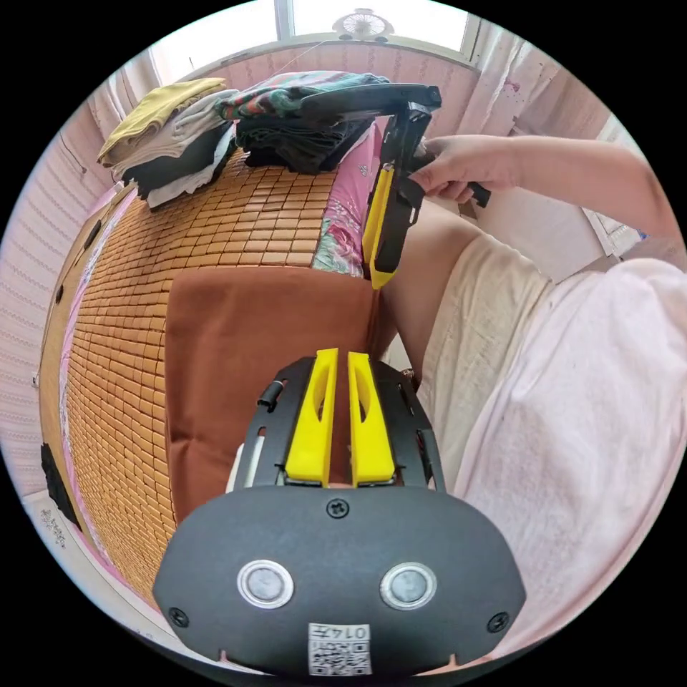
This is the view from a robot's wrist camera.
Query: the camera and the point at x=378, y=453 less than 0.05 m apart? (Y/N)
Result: N.
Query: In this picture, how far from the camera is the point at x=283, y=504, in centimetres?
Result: Approx. 4.5 cm.
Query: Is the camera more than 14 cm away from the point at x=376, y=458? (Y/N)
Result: N.
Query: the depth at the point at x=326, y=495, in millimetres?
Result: Approx. 48 mm.
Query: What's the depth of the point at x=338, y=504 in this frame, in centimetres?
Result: Approx. 4.7 cm.
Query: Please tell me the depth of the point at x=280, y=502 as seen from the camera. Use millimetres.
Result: Approx. 45 mm.
